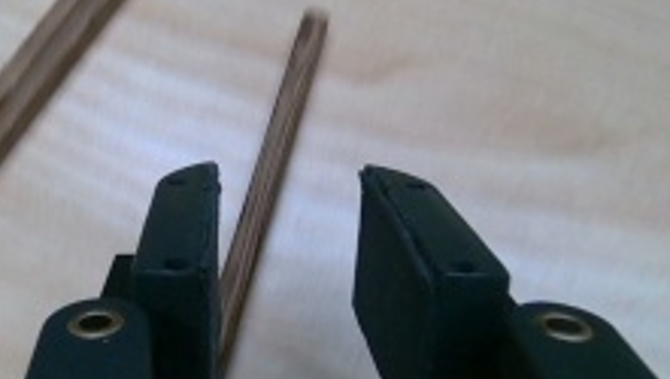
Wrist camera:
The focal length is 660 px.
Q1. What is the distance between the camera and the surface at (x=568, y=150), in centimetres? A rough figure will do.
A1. Roughly 16 cm.

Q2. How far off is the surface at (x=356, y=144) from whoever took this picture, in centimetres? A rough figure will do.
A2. Roughly 16 cm.

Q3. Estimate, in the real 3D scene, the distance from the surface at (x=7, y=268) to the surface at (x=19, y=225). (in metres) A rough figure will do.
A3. Roughly 0.01 m.

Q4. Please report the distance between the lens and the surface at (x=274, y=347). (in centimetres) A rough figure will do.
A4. Roughly 14 cm.

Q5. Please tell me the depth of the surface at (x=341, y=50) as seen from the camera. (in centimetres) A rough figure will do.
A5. Roughly 17 cm.

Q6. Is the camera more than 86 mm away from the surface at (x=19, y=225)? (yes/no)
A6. Yes.

